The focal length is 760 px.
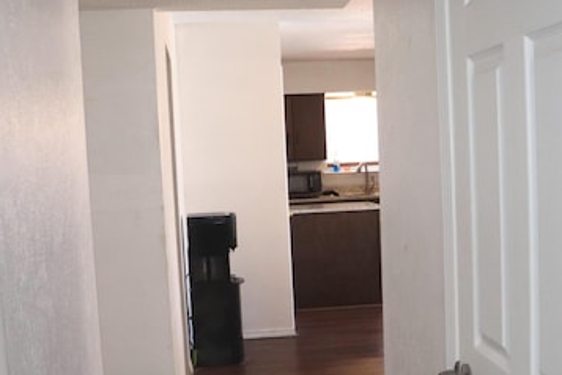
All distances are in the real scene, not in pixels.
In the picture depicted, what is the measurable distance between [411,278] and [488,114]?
83 centimetres

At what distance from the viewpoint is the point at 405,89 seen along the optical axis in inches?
84.6

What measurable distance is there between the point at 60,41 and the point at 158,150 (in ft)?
4.82

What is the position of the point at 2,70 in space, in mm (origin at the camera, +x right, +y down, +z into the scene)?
(-559, -234, 1584)

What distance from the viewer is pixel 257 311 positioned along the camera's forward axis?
20.1 ft

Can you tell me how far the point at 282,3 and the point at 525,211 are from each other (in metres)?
2.53

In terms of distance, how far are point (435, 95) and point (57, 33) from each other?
1.08 meters

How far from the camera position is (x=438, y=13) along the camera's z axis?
173cm

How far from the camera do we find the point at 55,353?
1902 millimetres

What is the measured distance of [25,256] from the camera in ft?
5.49

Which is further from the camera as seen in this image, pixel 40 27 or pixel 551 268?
pixel 40 27

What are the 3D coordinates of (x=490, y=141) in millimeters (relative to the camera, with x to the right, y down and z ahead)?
(400, -88, 1456)

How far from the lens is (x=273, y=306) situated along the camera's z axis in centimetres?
614

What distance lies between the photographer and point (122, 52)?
3.70 m

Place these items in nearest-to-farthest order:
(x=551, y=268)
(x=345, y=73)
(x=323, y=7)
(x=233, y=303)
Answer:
(x=551, y=268) < (x=323, y=7) < (x=233, y=303) < (x=345, y=73)

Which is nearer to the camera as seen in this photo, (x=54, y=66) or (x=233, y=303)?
(x=54, y=66)

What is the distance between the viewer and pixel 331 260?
23.2ft

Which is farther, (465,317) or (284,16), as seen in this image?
(284,16)

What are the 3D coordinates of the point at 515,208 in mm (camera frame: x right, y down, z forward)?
(416, 37, 1340)

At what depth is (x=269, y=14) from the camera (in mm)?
5708

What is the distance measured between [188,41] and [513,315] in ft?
16.1

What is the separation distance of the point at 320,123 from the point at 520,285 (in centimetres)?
706

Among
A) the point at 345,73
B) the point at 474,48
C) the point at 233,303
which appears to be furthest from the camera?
the point at 345,73
